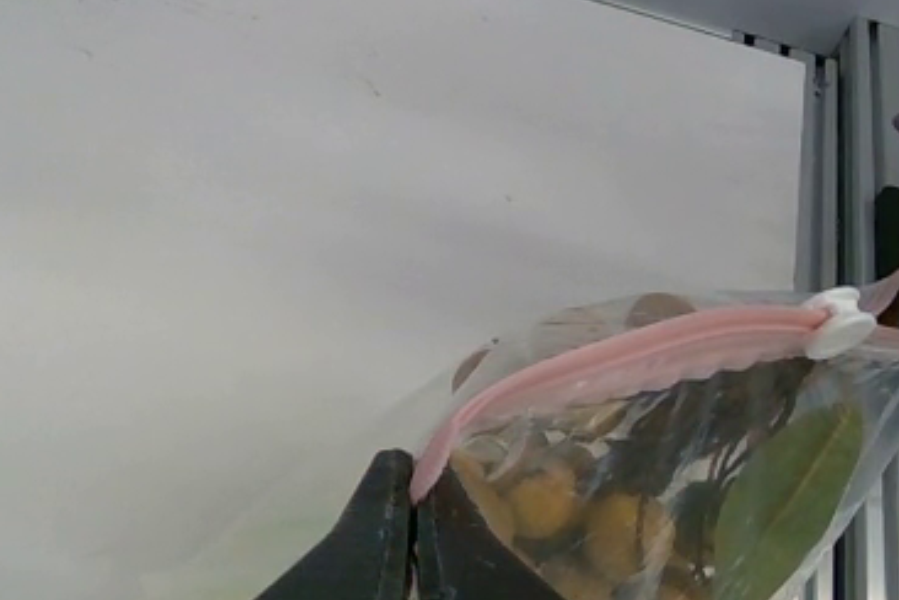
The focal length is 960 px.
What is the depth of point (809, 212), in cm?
64.3
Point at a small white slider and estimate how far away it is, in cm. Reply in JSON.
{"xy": [848, 325], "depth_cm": 19.9}
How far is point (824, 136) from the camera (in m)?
0.70
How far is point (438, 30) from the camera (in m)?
0.69
